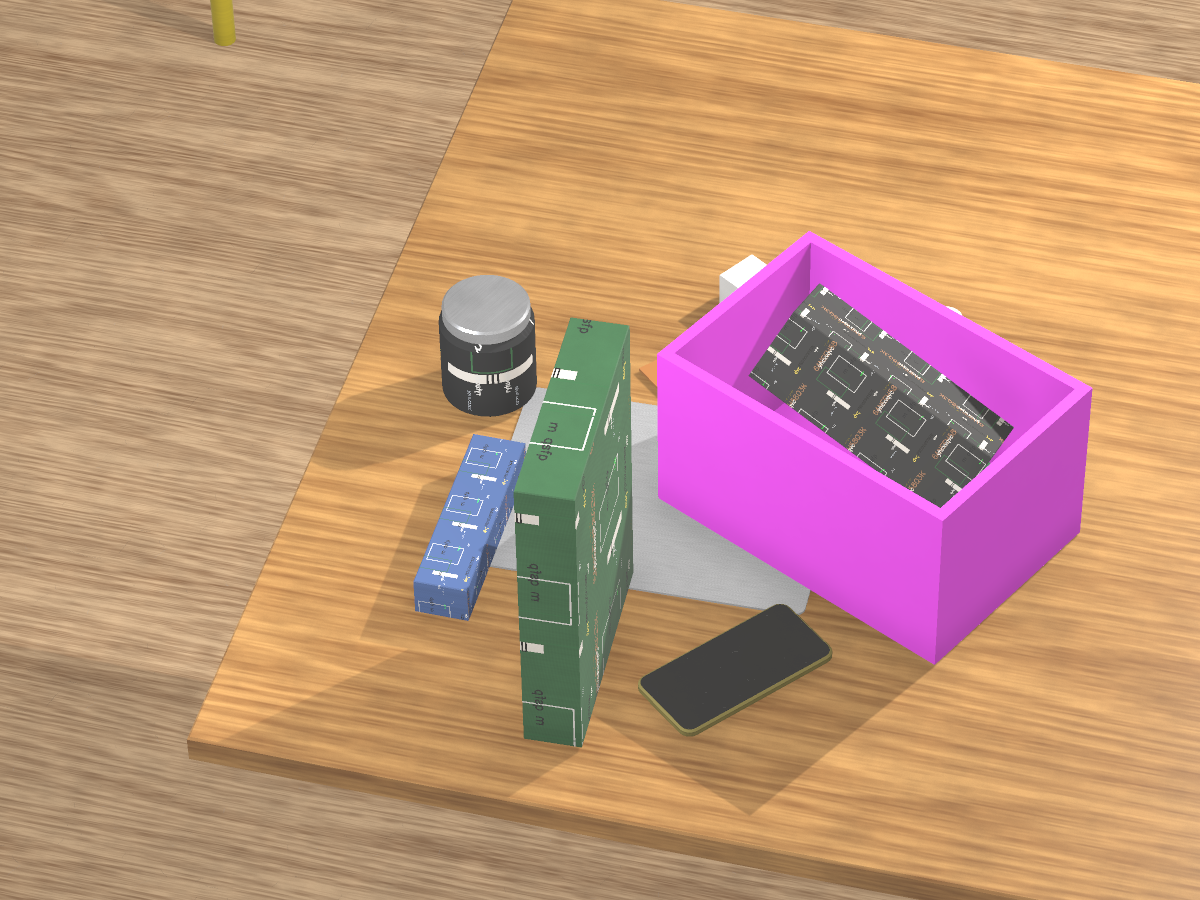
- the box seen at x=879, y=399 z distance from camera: 365 centimeters.
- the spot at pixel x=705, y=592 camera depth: 372 centimeters.
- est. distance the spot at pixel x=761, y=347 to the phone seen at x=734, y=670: 31 centimeters.
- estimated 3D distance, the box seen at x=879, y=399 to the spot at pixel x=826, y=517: 11 centimeters.
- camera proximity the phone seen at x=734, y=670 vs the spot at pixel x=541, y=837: The phone seen at x=734, y=670.
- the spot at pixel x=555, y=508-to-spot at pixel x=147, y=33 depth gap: 222 centimeters.
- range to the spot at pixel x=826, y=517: 365 centimeters.
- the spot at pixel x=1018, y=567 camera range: 370 centimeters.
